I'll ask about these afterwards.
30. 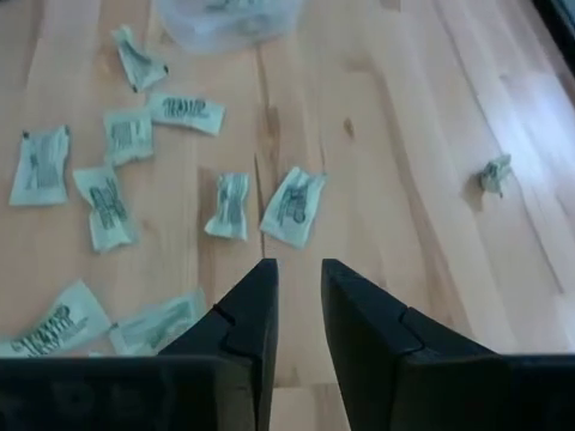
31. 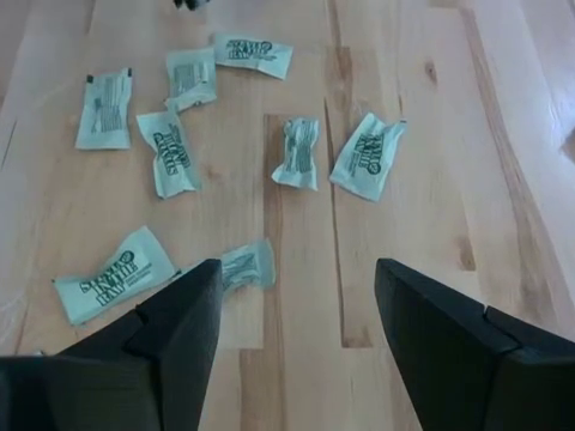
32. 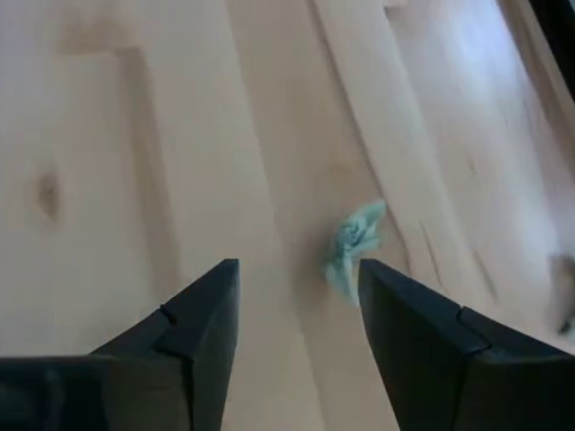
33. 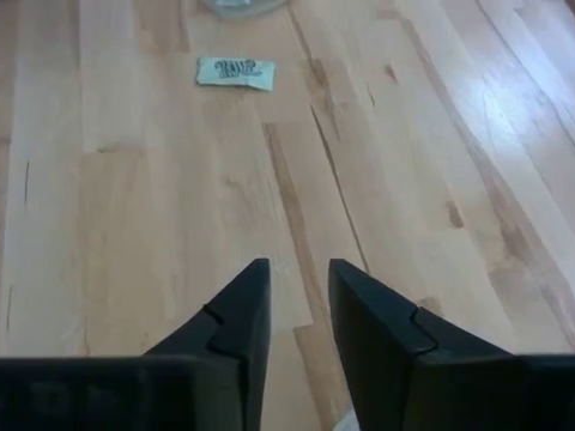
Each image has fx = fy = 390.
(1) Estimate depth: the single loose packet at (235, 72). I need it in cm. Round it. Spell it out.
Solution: thirty-one centimetres
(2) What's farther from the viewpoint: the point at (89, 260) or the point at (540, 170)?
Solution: the point at (540, 170)
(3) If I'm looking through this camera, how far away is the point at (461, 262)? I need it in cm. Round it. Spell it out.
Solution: twenty-eight centimetres
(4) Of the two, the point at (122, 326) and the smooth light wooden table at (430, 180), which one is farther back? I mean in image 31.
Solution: the smooth light wooden table at (430, 180)
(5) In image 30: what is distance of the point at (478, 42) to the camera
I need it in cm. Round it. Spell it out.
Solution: forty-three centimetres
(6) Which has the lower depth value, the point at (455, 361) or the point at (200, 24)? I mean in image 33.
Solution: the point at (455, 361)
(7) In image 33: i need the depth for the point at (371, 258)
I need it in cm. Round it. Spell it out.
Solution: twenty-seven centimetres
